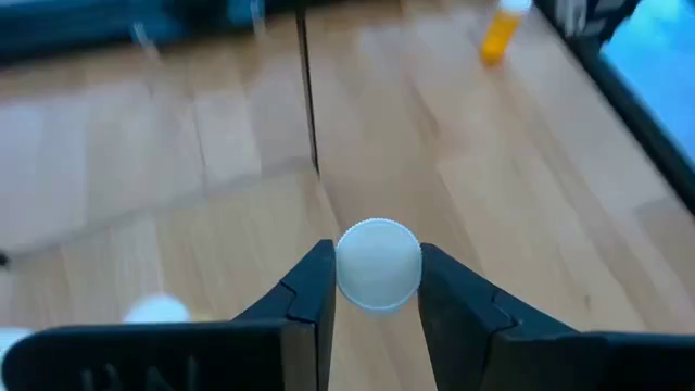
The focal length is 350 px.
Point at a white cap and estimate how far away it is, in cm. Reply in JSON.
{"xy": [377, 250], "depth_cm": 10.4}
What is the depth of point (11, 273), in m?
0.257
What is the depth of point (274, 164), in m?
0.303
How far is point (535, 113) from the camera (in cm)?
33.7
